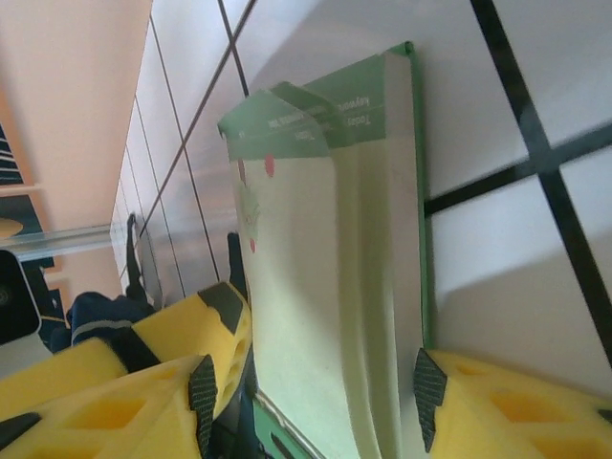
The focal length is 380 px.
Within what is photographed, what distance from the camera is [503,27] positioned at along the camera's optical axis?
71mm

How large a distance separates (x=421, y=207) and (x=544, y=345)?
3.9cm

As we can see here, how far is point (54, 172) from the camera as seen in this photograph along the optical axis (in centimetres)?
50.5

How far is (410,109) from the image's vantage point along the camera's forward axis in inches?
3.35

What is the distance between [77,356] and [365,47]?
0.353 feet

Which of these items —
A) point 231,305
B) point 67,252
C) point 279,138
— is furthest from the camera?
point 67,252

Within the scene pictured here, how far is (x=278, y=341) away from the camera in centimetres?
13.9

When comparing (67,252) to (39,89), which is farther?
(67,252)

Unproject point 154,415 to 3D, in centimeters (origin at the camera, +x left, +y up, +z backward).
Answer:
(2.6, -3.1, -6.3)

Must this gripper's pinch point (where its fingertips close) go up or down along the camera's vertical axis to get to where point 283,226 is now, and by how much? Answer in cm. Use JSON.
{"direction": "up", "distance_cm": 3.7}

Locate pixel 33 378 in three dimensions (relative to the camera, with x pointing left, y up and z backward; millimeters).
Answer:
(65, -34, -89)

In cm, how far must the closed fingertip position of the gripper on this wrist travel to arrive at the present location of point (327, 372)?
2.1

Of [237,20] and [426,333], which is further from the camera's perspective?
[237,20]

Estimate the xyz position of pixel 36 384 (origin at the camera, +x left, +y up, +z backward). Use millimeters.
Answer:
(63, -36, -88)

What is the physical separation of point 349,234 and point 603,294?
0.051 meters

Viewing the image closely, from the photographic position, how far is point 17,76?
0.320 metres

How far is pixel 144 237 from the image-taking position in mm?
433

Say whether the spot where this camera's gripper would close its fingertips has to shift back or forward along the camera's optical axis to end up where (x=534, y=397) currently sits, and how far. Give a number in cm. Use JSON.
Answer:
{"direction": "back", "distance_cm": 2.5}

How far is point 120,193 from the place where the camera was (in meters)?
0.543

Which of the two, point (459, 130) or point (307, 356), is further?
point (307, 356)

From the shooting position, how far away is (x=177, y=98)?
243 mm

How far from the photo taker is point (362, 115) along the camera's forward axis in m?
0.085

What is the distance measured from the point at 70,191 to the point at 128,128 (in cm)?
24.0

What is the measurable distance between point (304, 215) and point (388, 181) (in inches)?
1.27

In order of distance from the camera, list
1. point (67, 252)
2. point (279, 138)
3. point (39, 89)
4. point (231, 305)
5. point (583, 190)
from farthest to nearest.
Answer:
1. point (67, 252)
2. point (39, 89)
3. point (231, 305)
4. point (279, 138)
5. point (583, 190)

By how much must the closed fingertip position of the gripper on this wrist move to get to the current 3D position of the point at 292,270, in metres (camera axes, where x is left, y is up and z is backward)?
(0.006, 0.023, -0.027)

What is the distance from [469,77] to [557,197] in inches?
1.19
